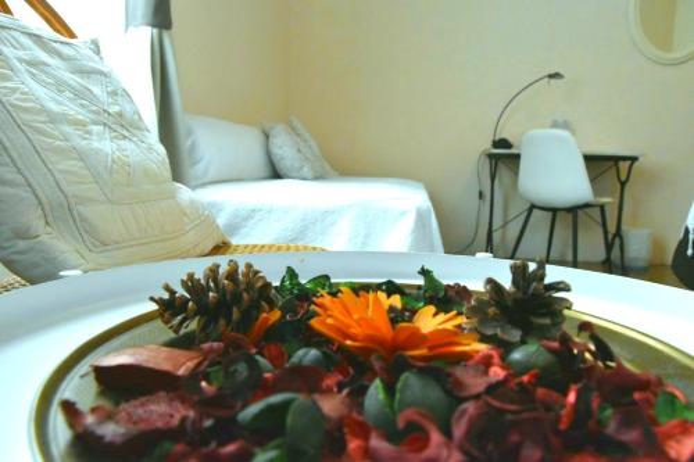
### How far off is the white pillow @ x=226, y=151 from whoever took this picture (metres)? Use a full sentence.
The depth at the white pillow @ x=226, y=151 is 4.11 m.

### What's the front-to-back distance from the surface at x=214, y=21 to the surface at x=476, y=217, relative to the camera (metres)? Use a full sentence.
The surface at x=476, y=217 is more remote from the camera than the surface at x=214, y=21 by 1.07 m.

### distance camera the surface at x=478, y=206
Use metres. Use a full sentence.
From the look of it, the surface at x=478, y=206 is 5.77 m from the camera.

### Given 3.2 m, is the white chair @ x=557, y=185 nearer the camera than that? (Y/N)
N.

